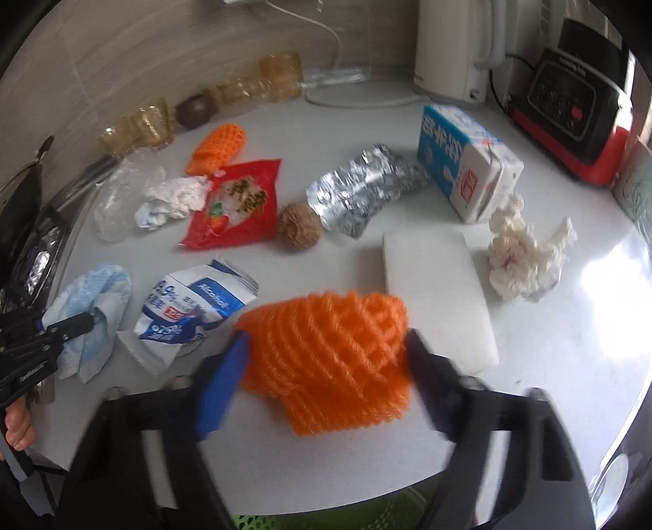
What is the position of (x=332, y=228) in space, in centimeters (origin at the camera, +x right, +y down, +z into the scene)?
(0.6, -3.1, 19.3)

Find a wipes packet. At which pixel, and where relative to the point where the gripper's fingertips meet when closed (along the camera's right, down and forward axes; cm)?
(191, 301), offset (-8.0, -1.7, 0.3)

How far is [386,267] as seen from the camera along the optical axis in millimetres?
151

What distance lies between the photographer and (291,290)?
171 millimetres

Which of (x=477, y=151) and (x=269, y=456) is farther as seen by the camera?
(x=477, y=151)

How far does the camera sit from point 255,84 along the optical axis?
1.124 ft

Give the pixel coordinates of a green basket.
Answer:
(366,513)

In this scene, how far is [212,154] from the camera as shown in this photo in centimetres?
24.1

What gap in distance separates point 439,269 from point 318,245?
0.296ft

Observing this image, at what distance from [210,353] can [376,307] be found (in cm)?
11.7

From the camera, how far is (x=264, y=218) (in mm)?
207

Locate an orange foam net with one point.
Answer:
[326,326]

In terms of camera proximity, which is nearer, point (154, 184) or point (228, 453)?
point (228, 453)

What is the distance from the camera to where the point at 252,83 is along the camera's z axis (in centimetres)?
34.0

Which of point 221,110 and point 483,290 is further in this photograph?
point 221,110

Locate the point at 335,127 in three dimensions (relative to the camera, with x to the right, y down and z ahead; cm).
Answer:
(1.3, -18.5, 29.5)

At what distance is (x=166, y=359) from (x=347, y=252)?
14.1cm

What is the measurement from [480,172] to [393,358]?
0.477ft

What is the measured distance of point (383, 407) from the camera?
0.096 m

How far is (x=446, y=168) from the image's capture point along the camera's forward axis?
0.624 feet
